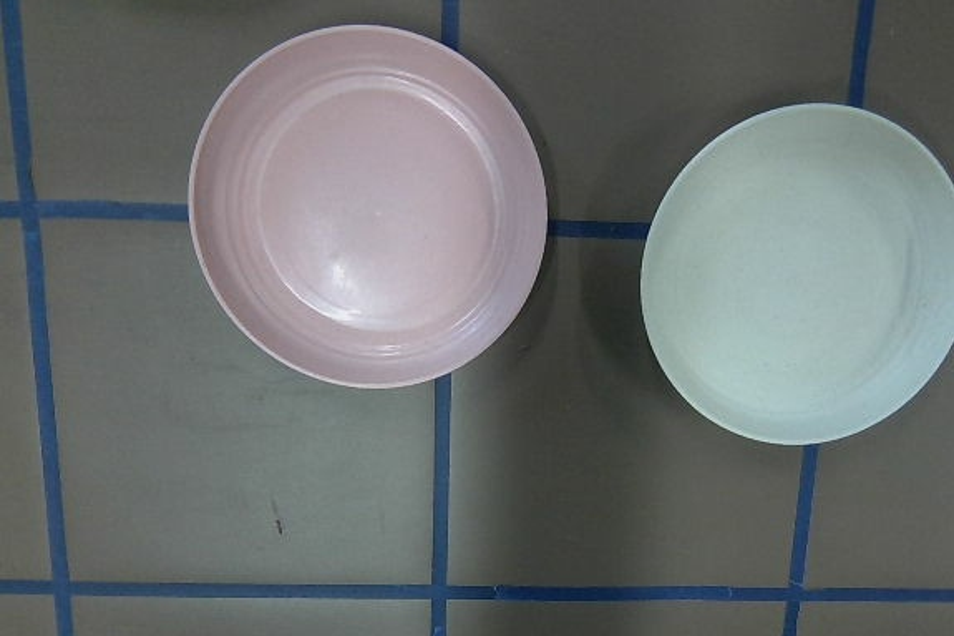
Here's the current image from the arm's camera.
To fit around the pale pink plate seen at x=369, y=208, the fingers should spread 205 mm.
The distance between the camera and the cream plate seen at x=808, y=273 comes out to 480 mm.
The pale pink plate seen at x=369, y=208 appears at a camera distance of 460 mm.
